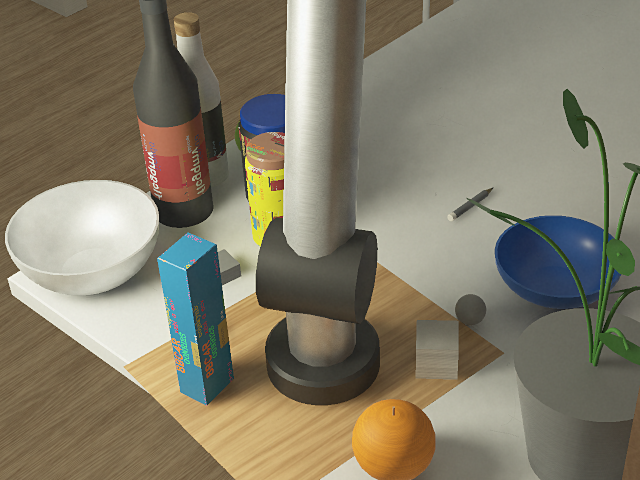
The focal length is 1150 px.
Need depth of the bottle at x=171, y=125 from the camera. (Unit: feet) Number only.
4.4
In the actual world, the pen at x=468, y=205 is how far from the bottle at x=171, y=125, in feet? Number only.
1.3
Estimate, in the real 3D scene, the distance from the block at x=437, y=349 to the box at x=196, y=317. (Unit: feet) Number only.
0.8
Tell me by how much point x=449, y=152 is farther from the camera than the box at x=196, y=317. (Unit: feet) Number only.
1.4
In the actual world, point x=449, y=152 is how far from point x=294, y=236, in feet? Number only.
1.6
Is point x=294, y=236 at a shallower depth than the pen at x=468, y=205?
yes
